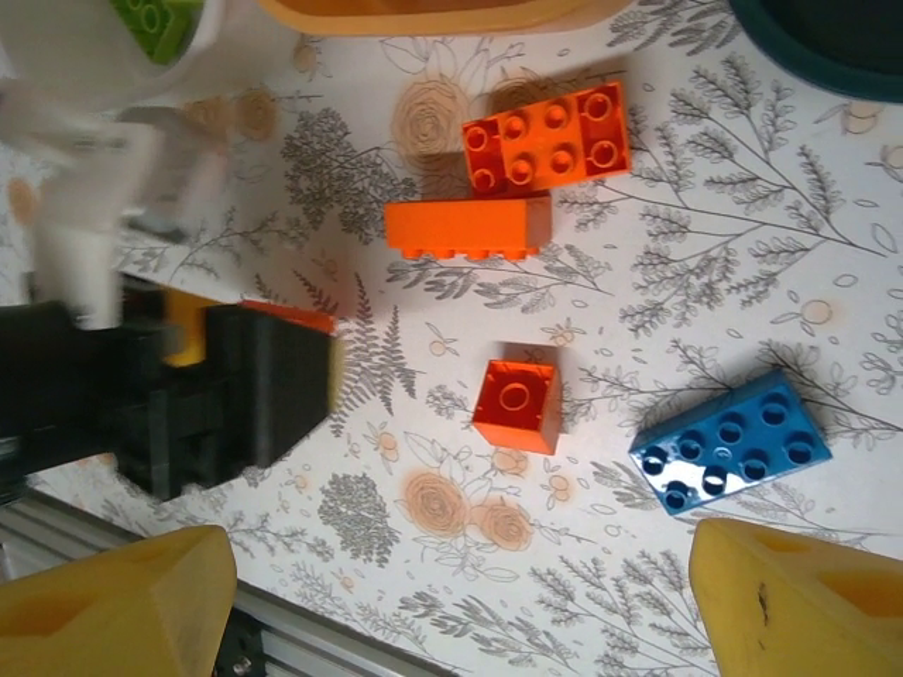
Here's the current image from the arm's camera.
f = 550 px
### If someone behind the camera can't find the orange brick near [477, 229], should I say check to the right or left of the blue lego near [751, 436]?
left

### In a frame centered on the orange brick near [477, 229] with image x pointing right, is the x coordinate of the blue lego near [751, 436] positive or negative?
positive

